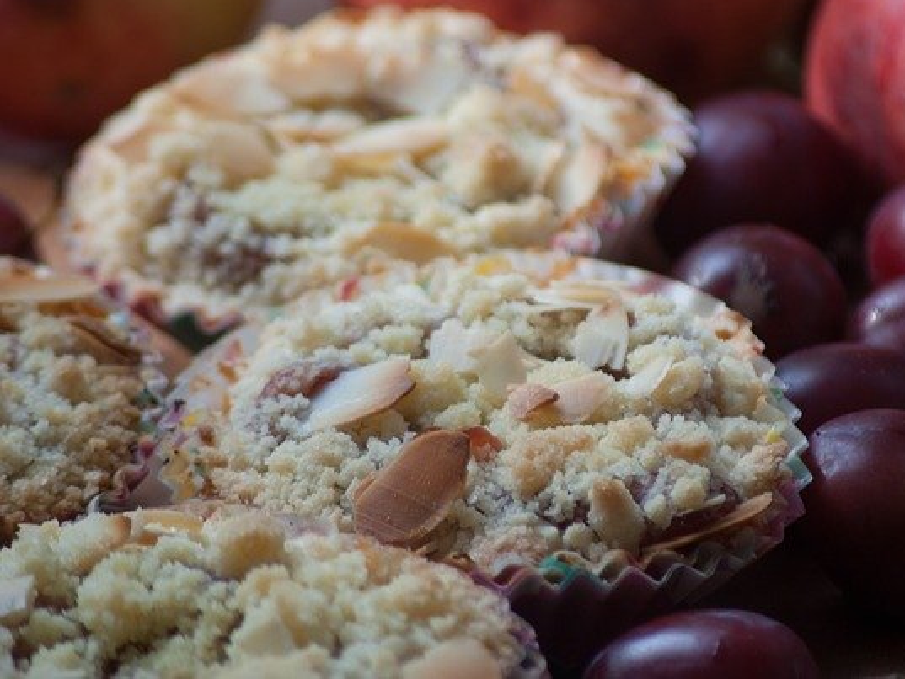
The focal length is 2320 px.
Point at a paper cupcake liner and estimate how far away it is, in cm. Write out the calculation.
Location: (575, 590)
Opposite edges: (196, 358), (772, 545)
Size in pixels = √((772 − 196)² + (545 − 358)²) = 606 px
True size ≈ 6.5 cm
Distance = focal length × true size ÷ size in pixels = 2320 × 6.5 ÷ 606 = 24.9 cm
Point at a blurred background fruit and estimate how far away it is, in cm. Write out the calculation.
Location: (764, 172)
Opposite edges: (676, 186), (858, 164)
Size in pixels = √((858 − 676)² + (186 − 164)²) = 183 px
True size ≈ 2.6 cm
Distance = focal length × true size ÷ size in pixels = 2320 × 2.6 ÷ 183 = 33.0 cm
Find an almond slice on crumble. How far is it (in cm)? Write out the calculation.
Location: (413, 489)
Opposite edges: (368, 534), (467, 435)
Size in pixels = √((467 − 368)² + (534 − 435)²) = 140 px
True size ≈ 1.5 cm
Distance = focal length × true size ÷ size in pixels = 2320 × 1.5 ÷ 140 = 24.9 cm
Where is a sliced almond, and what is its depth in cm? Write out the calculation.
Location: (717, 526)
Opposite edges: (646, 556), (772, 501)
Size in pixels = √((772 − 646)² + (556 − 501)²) = 137 px
True size ≈ 1.5 cm
Distance = focal length × true size ÷ size in pixels = 2320 × 1.5 ÷ 137 = 25.4 cm
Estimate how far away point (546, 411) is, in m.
0.257
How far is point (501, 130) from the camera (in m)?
0.326
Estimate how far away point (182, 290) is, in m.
0.307
